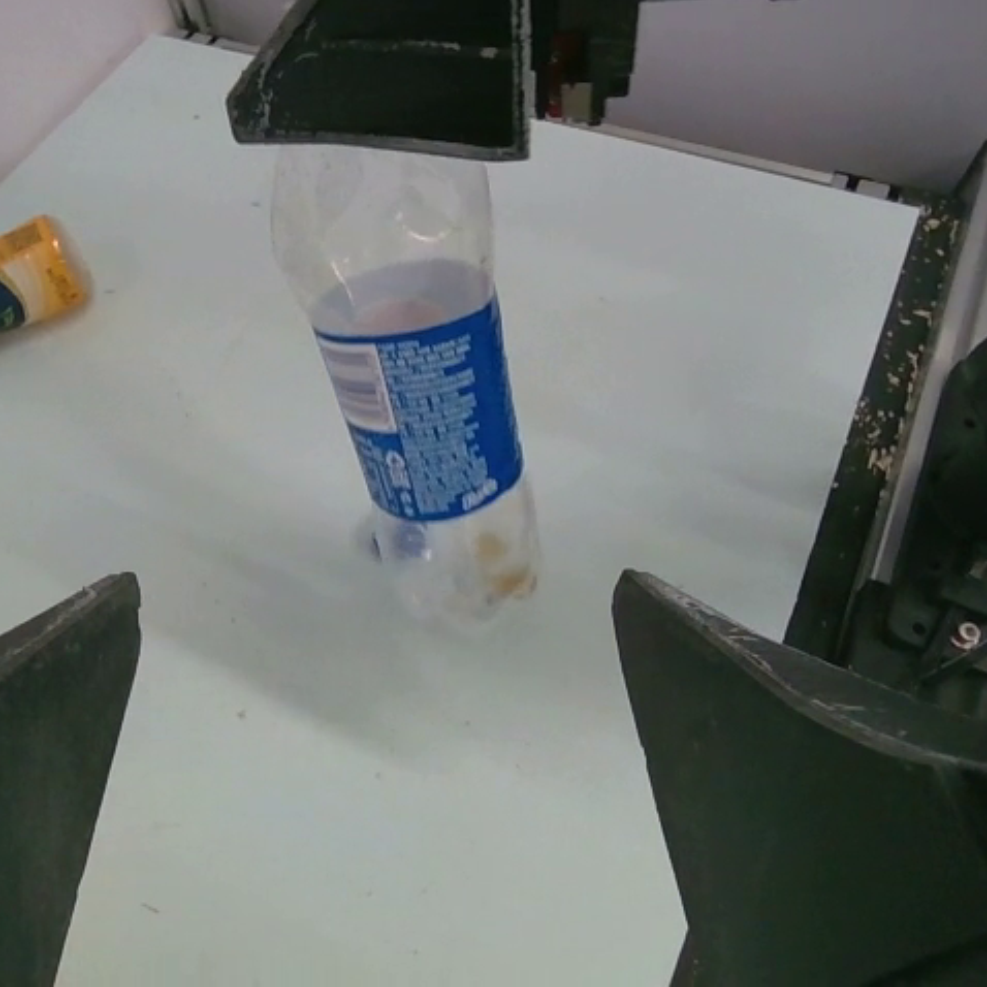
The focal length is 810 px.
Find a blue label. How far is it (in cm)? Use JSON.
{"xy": [424, 397], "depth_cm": 26.2}
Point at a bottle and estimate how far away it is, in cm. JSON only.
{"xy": [23, 279], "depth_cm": 56.6}
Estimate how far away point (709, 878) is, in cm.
10.8
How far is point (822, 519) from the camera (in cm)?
46.9
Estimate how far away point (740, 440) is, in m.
0.495
